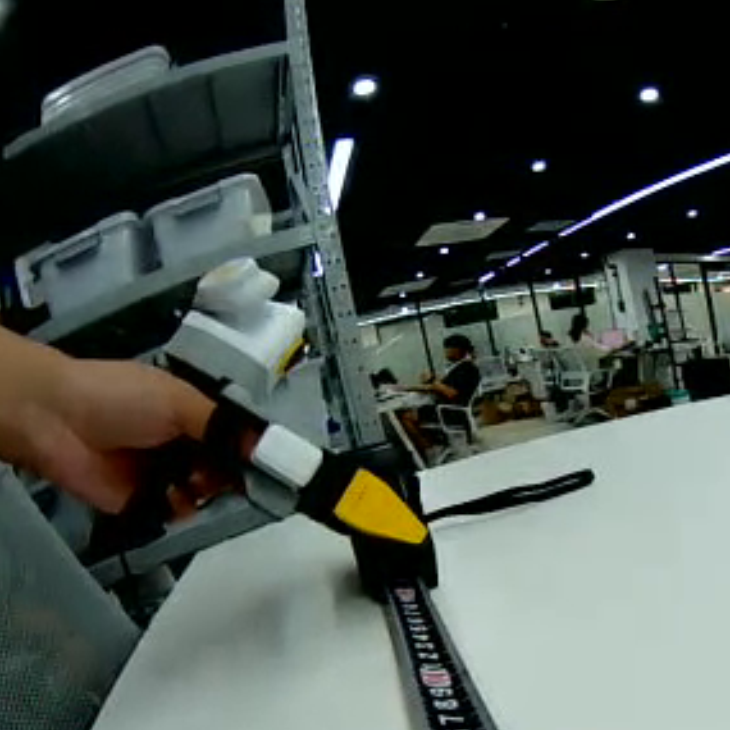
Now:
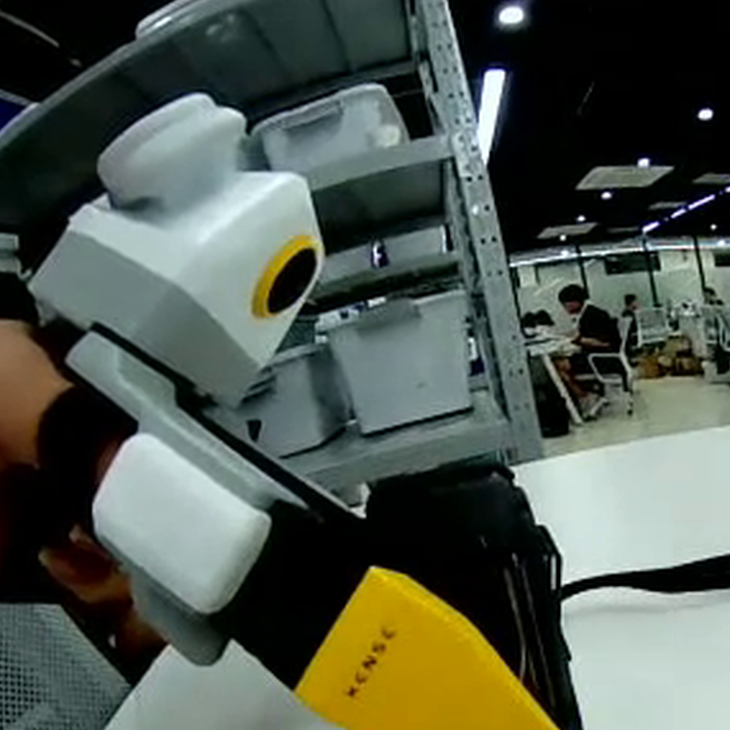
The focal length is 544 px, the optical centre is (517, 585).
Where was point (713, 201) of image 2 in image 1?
[547, 246]
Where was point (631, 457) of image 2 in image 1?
[462, 467]
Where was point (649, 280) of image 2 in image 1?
[487, 329]
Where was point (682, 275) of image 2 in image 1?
[519, 321]
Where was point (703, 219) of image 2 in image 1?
[537, 265]
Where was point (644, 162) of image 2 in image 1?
[480, 216]
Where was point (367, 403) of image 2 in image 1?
hidden
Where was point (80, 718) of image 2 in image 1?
[115, 645]
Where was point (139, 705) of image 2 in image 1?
[161, 630]
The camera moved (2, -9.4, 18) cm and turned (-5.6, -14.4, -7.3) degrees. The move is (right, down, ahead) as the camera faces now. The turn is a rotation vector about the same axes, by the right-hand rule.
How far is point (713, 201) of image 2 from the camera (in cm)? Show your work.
Match in image 1: (547, 246)
Lens distortion: too large to triangulate
Depth by eye ≈ 462.6 cm
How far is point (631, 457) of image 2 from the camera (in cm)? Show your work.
Match in image 1: (462, 467)
Lens distortion: small
Without the rotation = (462, 467) rotated by (5.6, 14.4, 7.3) degrees = (619, 411)
Shift in y = 411 - 457 = -46 px
Pixels from centre = 411 - 585 = -174 px
Depth = (focal length × move down - pixels from centre × move ahead) / shift = (544 × (-9.4) - (-174) × 18) / (-46) = (-5113.6 - (-3132)) / (-46) = -1981.6 / (-46) = 43.1 cm
